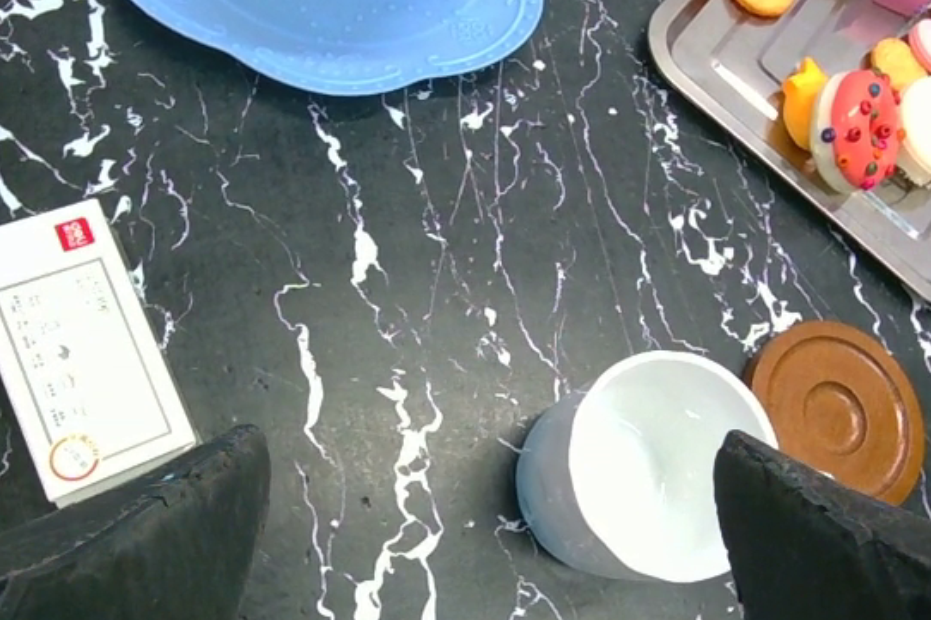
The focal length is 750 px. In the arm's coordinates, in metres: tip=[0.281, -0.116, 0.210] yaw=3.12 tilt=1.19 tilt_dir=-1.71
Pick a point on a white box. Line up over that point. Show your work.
White box: at (42, 265)
Going straight down, the gripper lands at: (377, 520)
Gap right in the picture ≈ -0.140 m
Gap up in the picture ≈ 0.092 m
Picture right, in the arm's axes = (cos(yaw), sin(yaw)) = (cos(3.12), sin(3.12)) = (-1.000, 0.022)
Picture up, in the arm's axes = (-sin(yaw), cos(yaw)) = (-0.022, -1.000)
Move = gap right × picture right + gap up × picture up = -0.140 × (-1.000, 0.022) + 0.092 × (-0.022, -1.000) = (0.138, -0.095) m
Goal = tip + move = (0.281, -0.116) + (0.138, -0.095) = (0.419, -0.211) m
Length of the move = √(0.138² + (-0.095)²) = 0.168 m
Lined up before moving (within 0.02 m)? 0.168 ≥ 0.02, so no
